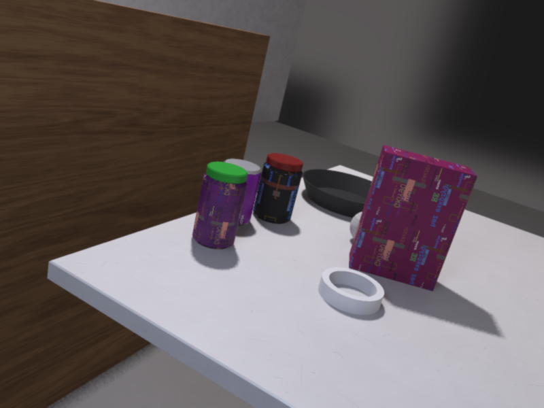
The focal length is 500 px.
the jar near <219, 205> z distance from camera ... 0.789 meters
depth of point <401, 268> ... 0.858 meters
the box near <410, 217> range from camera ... 0.828 meters
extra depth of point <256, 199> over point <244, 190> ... 0.189 meters
